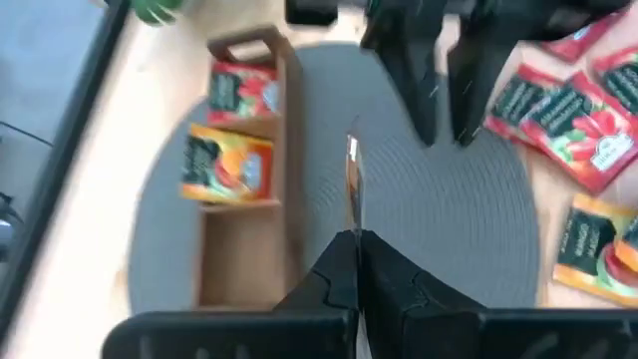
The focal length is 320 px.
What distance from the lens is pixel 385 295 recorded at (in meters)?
0.070

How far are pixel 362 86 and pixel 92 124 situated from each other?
1.172 ft

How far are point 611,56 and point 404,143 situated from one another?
176 mm

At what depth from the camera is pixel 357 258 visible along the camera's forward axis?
0.274ft

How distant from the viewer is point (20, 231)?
1.221 ft

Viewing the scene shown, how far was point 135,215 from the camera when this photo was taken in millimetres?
351

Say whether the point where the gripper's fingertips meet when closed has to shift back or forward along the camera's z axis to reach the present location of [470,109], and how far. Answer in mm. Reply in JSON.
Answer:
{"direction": "forward", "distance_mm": 75}

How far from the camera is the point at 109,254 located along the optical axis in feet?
1.125

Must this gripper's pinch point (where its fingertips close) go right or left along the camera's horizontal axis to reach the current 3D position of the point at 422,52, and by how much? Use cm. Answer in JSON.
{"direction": "right", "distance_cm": 4.5}

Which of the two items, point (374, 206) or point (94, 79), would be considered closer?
point (374, 206)

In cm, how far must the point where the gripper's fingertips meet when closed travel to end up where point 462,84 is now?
13.9

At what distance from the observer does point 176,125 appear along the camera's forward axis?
380 millimetres

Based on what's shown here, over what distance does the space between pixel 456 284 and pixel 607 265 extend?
0.099 meters

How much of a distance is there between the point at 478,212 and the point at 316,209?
137mm

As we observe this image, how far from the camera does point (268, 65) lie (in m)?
0.315

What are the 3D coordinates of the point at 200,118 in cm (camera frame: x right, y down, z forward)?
(-14.1, -7.6, 37.4)

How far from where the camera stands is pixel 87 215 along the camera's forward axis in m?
0.369

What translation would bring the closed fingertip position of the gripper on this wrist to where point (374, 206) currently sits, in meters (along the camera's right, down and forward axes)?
(0.036, 0.002, 0.177)

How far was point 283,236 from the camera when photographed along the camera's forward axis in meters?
0.244

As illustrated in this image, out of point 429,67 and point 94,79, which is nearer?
point 429,67

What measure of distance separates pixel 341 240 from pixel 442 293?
0.121 ft

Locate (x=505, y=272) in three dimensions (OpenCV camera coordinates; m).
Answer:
(0.140, 0.068, 0.243)

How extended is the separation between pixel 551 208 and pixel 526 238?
3.0 centimetres

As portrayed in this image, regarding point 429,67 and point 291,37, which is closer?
point 429,67

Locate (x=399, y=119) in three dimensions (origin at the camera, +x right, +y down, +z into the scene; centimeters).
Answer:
(7.3, -6.0, 30.4)

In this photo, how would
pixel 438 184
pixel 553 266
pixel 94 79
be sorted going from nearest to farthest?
pixel 553 266 → pixel 438 184 → pixel 94 79

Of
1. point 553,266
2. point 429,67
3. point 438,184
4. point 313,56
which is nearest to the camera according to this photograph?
point 429,67
